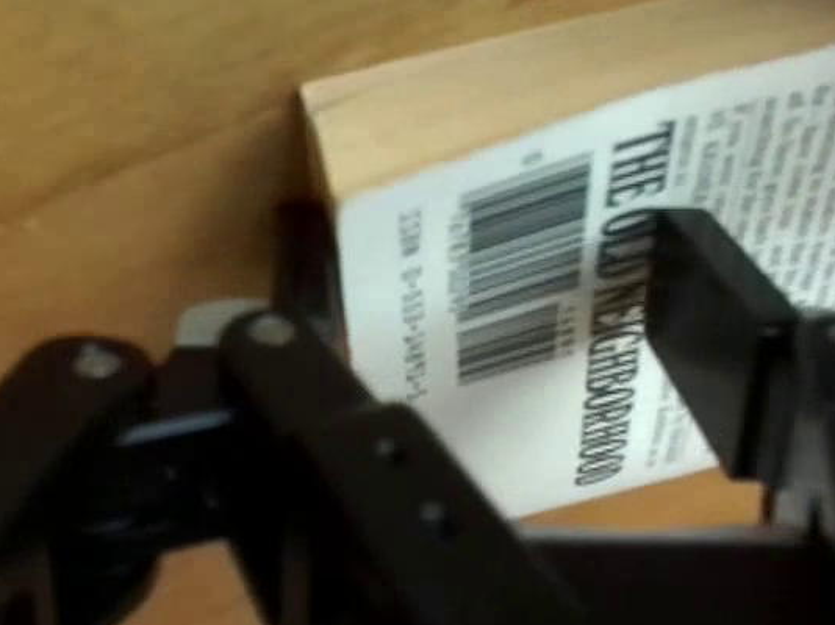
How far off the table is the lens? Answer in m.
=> 0.118 m
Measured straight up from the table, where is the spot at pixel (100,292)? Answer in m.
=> 0.000 m
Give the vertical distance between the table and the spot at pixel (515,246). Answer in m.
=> 0.022 m
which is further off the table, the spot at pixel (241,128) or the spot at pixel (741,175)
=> The spot at pixel (741,175)
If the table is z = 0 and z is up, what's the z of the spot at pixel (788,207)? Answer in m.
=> 0.021 m
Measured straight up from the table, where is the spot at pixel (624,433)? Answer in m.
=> 0.024 m
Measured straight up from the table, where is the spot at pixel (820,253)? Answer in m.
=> 0.022 m
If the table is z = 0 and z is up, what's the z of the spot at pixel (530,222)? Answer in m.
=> 0.021 m
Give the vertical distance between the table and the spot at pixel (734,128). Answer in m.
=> 0.020 m
